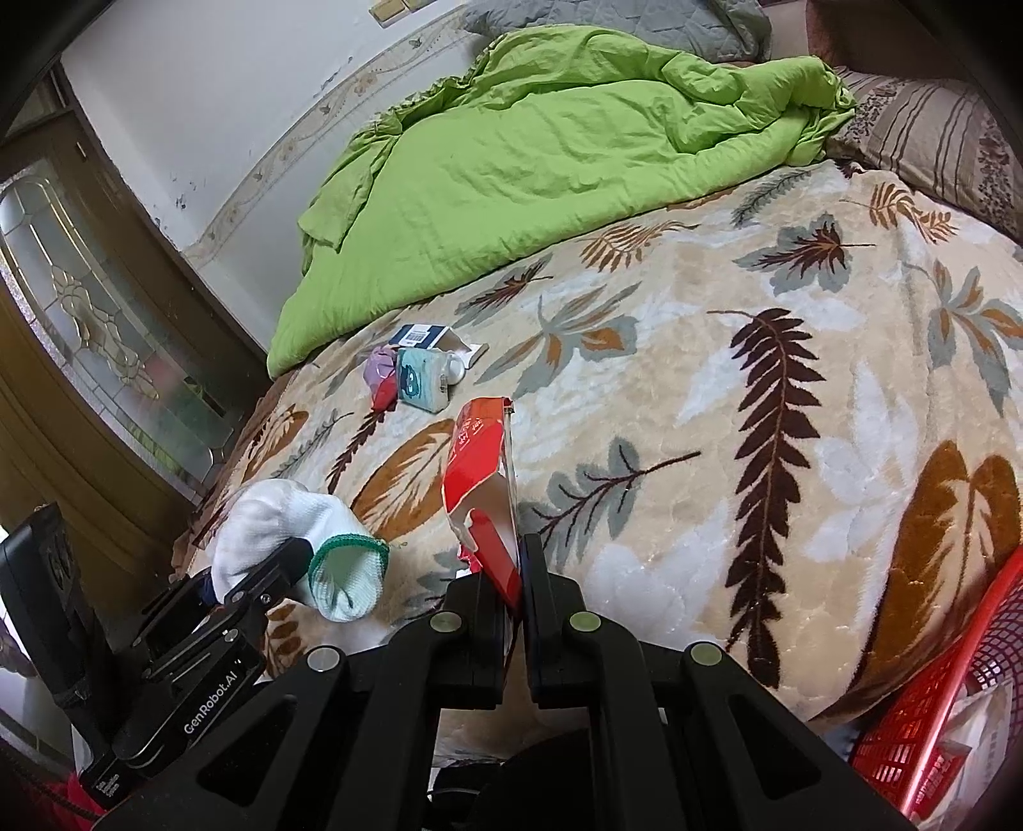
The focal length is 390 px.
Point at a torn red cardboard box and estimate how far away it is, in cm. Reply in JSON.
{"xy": [477, 486], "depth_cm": 9.1}
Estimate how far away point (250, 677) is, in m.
0.100
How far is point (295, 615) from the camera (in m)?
0.260
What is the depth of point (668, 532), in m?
0.169
